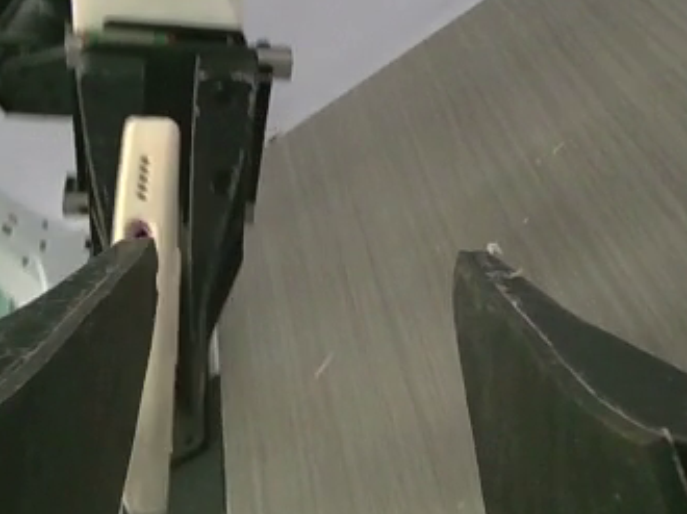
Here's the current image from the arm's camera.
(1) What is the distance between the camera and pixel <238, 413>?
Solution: 66.2 centimetres
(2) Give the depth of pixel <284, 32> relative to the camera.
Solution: 86.3 centimetres
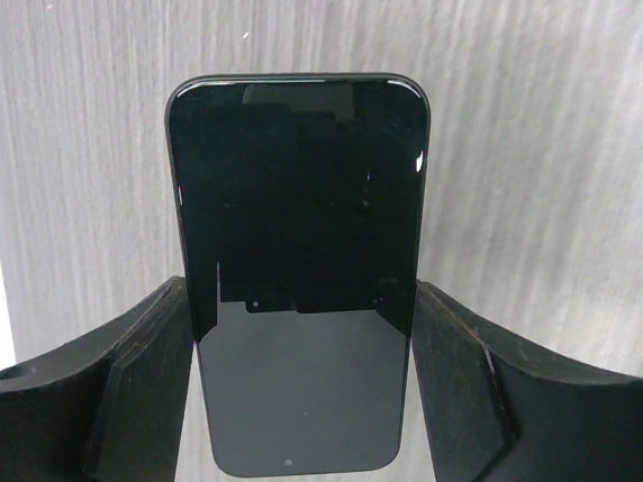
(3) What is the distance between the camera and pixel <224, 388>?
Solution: 14.4 centimetres
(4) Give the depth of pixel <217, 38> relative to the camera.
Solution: 22.9 centimetres
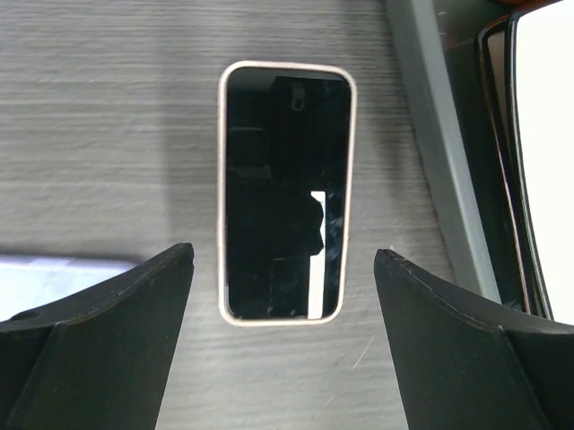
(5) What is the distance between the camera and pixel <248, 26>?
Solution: 19.0 centimetres
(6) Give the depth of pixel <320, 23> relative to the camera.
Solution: 19.4 centimetres
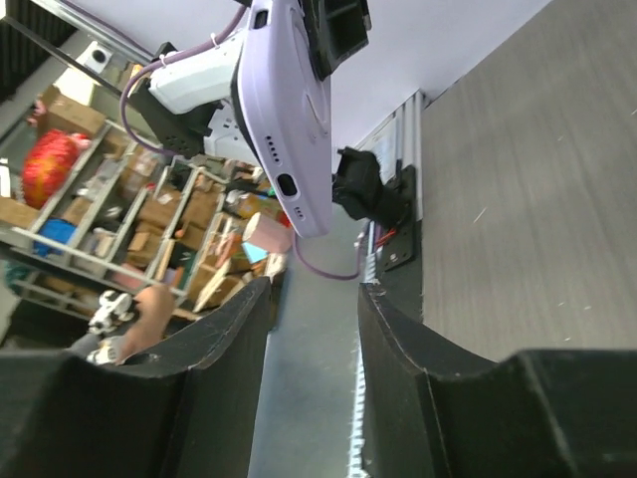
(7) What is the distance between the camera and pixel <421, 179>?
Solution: 65.5 centimetres
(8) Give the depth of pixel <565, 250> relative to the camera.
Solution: 38.5 centimetres
